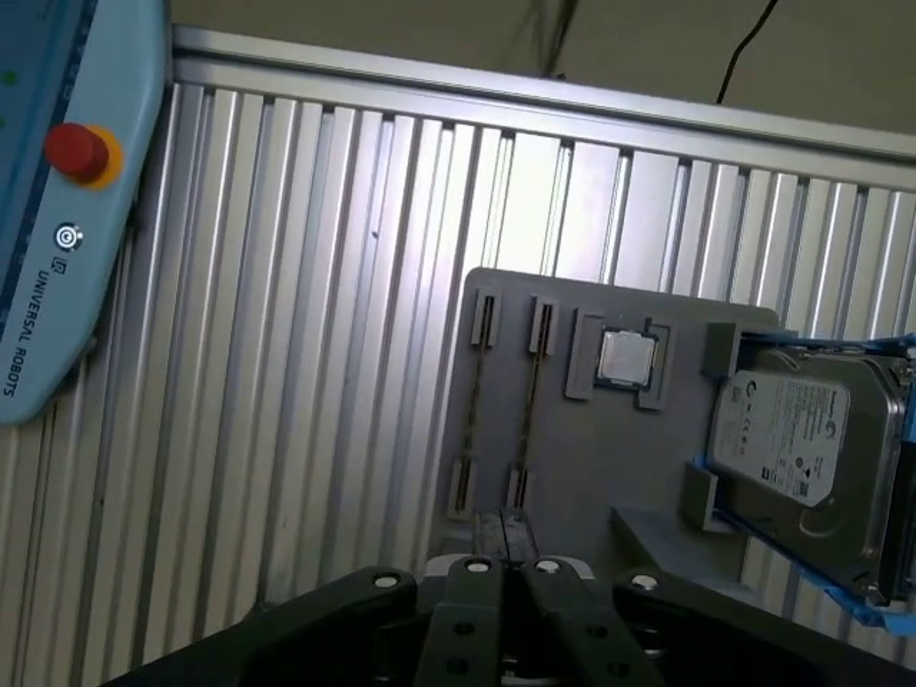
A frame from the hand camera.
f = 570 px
Q1. A tool is carried from the red button at [75, 150] straight over to the processor chip at [627, 351]. Does it head right or left in the picture?
Options: right | left
A1. right

Q2. Moving your eyes upward from the bottom of the picture, which do you hit first: the processor chip at [627, 351] or the red button at [75, 150]?
Options: the processor chip | the red button
A2. the processor chip

Q3. If the items were listed from top to bottom as they appear in the image, would the red button at [75, 150] come before the processor chip at [627, 351]?
Options: yes | no
A3. yes

Q4. To slide the red button at [75, 150] horizontally in the image until it touches the processor chip at [627, 351], which way does the red button at [75, 150] move, right or left?
Options: right | left
A4. right

